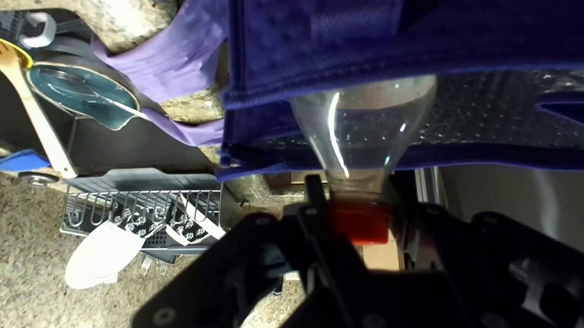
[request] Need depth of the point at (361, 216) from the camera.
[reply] 14.7 cm, roughly.
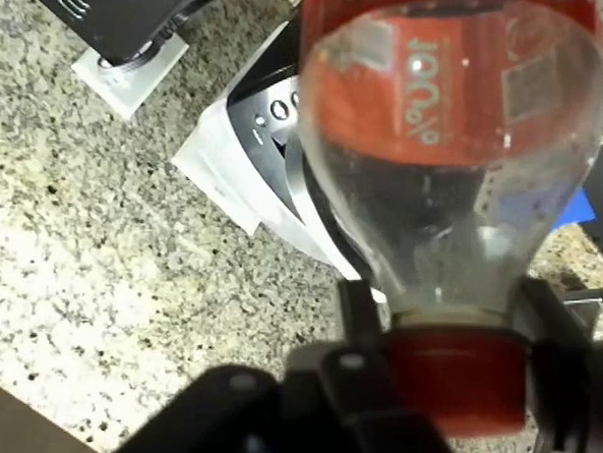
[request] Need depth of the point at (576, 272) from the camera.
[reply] 102.3 cm, roughly.
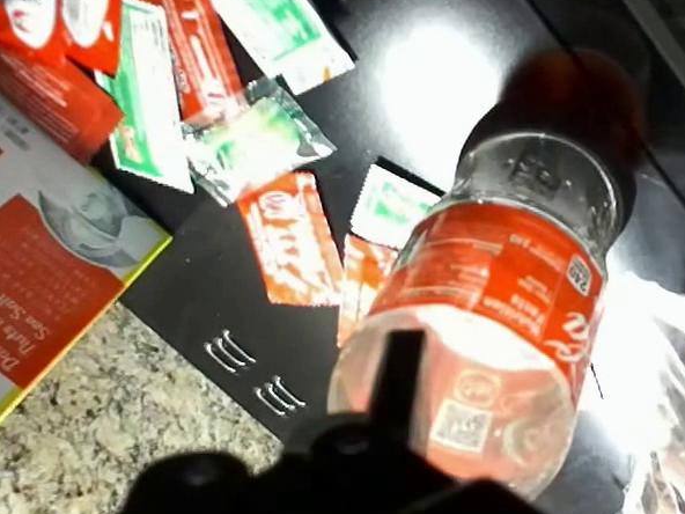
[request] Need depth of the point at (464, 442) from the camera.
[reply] 22.8 cm, roughly.
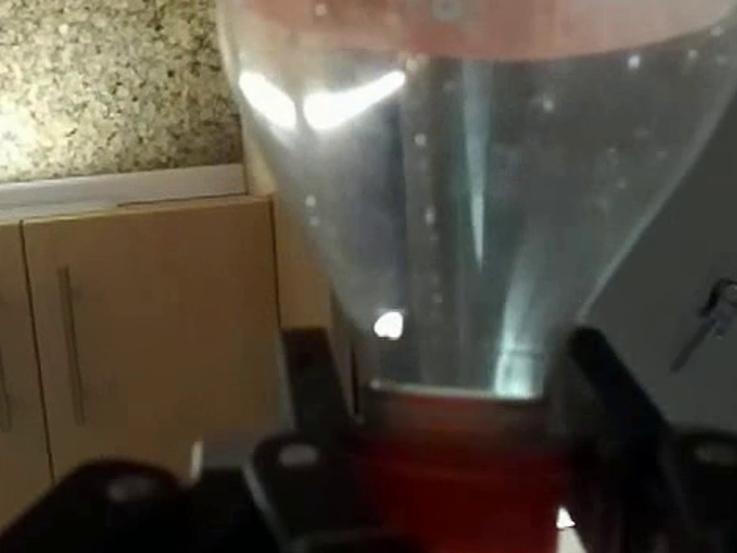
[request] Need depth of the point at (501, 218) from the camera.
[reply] 14.0 cm, roughly.
